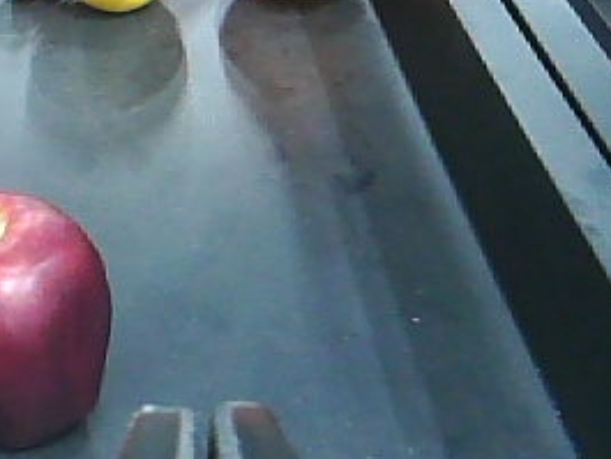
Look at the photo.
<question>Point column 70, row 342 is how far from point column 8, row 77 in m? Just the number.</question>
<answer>0.271</answer>
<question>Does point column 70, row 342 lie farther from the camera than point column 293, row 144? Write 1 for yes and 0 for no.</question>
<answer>0</answer>
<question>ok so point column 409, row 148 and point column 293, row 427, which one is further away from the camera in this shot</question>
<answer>point column 409, row 148</answer>
